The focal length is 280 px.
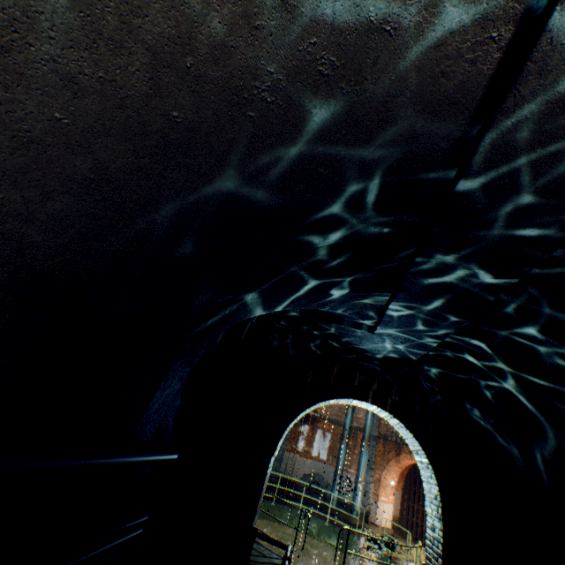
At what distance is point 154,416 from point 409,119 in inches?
109

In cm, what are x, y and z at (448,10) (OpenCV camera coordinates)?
(68, -112, 116)

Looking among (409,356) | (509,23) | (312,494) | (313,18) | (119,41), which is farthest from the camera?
(312,494)

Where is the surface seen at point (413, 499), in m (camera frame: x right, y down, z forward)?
(8.69, 14.37, 18.73)

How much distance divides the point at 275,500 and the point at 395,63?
58.6ft

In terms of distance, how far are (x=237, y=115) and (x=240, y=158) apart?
0.22 m

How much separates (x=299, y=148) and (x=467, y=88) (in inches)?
34.5

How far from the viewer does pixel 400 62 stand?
1311 mm

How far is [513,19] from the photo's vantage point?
46.5 inches

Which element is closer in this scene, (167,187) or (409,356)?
(167,187)

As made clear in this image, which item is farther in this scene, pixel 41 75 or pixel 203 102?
pixel 203 102

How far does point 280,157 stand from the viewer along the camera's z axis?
62.1 inches

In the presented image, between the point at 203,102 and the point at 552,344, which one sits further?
the point at 552,344

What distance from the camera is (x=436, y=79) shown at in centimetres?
138

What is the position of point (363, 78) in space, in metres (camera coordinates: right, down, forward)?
(0.39, -0.97, 1.35)

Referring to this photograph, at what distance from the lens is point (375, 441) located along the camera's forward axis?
17.7 m

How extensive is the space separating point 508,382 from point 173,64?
4.59 m

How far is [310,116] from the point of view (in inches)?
56.6

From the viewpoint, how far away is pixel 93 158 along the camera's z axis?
3.56ft

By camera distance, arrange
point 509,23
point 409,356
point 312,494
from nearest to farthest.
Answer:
point 509,23 → point 409,356 → point 312,494

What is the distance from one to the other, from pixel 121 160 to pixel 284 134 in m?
0.79

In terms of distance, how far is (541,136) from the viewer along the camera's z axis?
1.42 meters

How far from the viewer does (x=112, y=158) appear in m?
1.13
